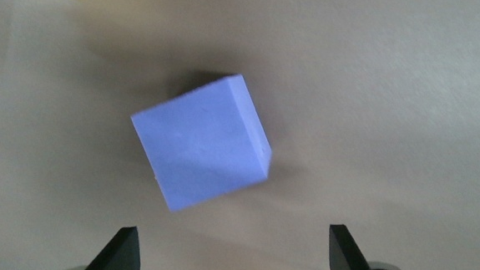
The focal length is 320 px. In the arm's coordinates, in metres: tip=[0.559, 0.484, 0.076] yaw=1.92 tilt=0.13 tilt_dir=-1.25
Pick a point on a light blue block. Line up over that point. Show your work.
Light blue block: pixel (204, 141)
Going straight down, the gripper lands at: (253, 183)
Error right in the image ≈ -0.017 m
Error up in the image ≈ 0.044 m
Image right, in the arm's axes = (cos(yaw), sin(yaw)) = (cos(1.92), sin(1.92)) = (-0.342, 0.940)
Image up, in the arm's axes = (-sin(yaw), cos(yaw)) = (-0.940, -0.342)
Move = error right × image right + error up × image up = -0.017 × (-0.342, 0.940) + 0.044 × (-0.940, -0.342) = (-0.036, -0.031) m
Target = tip + move = (0.559, 0.484) + (-0.036, -0.031) = (0.523, 0.453) m
Length of the move = √((-0.036)² + (-0.031)²) = 0.048 m
Already lined up (within 0.02 m)? 0.048 ≥ 0.02, so no
